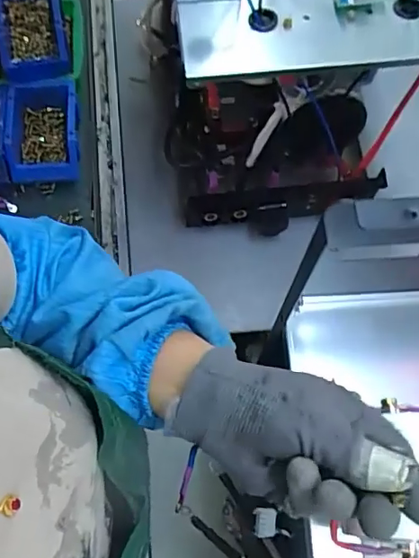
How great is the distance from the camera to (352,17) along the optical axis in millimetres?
576

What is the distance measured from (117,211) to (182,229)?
0.117m

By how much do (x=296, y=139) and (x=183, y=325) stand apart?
0.563 meters

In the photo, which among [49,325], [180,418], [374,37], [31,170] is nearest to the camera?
[180,418]

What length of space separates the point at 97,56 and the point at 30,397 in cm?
86.0

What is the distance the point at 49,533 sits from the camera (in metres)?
0.249

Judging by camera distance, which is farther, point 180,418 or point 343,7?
point 343,7

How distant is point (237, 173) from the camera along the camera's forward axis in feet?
2.779

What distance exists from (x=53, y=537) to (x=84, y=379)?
96mm

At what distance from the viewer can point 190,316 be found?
33.3cm

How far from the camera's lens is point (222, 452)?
29.4 cm

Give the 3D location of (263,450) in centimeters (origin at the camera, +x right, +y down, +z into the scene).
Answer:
(3.0, 9.7, 27.9)

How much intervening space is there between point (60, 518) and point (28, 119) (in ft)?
2.456

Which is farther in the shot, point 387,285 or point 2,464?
point 387,285

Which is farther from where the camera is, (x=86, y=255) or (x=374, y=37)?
(x=374, y=37)

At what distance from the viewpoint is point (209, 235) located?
2.819 ft

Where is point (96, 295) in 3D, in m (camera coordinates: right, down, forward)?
(-0.077, 0.011, 0.338)

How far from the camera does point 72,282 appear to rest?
35.0cm

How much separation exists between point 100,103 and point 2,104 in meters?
0.191

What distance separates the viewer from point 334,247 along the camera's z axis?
339 mm

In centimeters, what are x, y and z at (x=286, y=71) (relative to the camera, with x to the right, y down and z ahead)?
(7.5, -20.6, 54.4)

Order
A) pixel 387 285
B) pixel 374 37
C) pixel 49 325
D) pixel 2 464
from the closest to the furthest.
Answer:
pixel 2 464
pixel 49 325
pixel 387 285
pixel 374 37

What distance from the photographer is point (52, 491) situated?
0.258m
